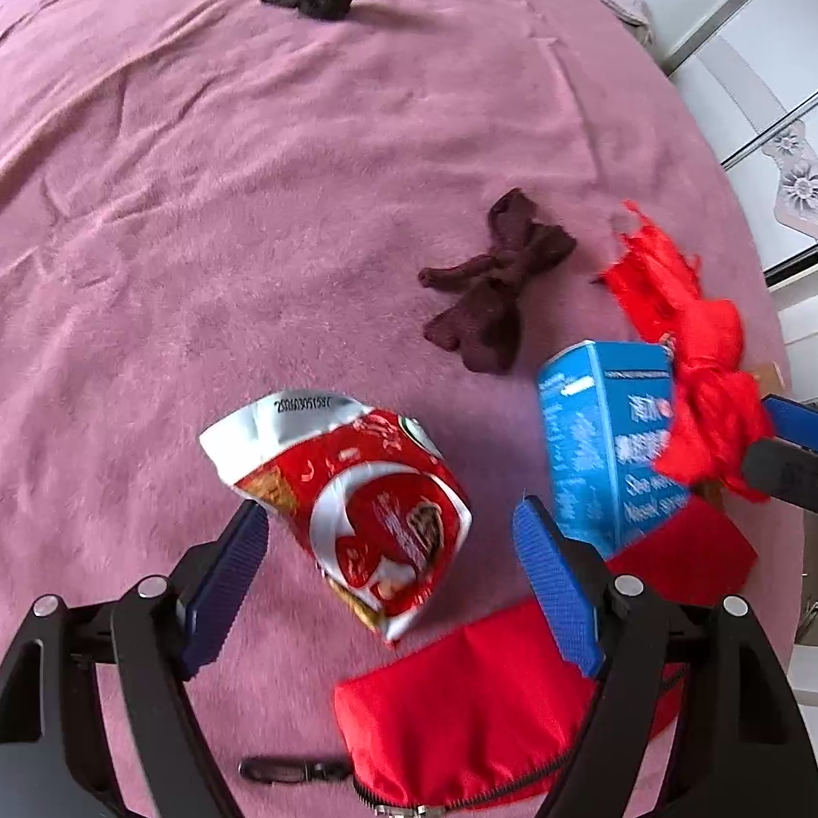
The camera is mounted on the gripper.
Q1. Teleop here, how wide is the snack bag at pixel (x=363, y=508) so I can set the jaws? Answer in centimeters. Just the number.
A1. 5.5

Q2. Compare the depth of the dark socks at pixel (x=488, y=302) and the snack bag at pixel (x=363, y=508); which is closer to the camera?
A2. snack bag

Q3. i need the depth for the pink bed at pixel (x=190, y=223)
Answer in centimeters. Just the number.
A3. 15.4

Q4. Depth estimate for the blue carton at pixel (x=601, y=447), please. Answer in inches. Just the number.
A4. 5.4

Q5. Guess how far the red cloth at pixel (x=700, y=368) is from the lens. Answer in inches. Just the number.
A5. 5.4

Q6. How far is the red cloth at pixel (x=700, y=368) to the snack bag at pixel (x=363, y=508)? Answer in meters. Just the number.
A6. 0.147

